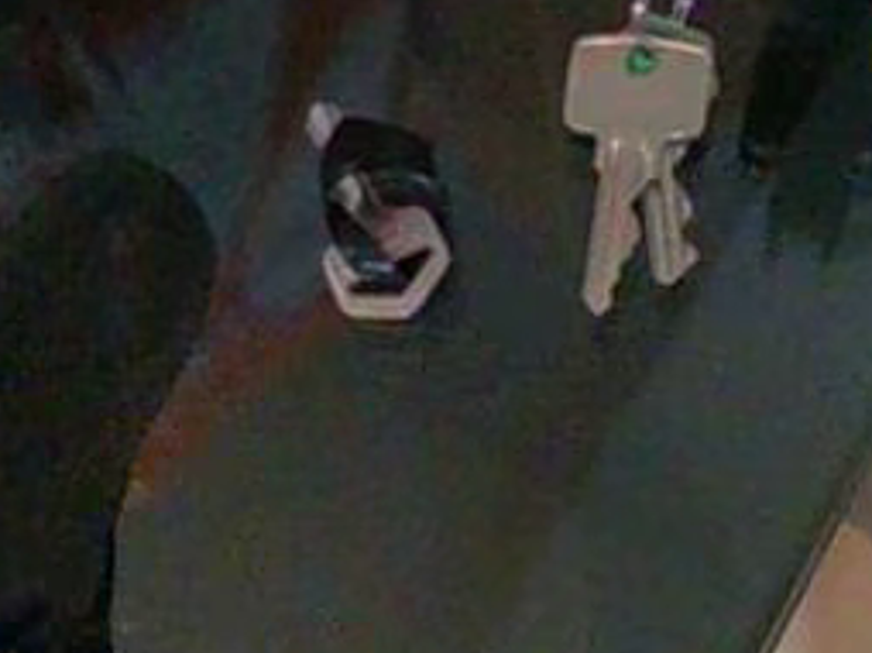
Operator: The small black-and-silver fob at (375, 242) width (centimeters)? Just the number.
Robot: 2.2
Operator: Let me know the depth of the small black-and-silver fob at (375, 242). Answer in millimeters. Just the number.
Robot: 255
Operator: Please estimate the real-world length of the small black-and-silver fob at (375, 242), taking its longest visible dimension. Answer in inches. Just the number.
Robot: 1.5
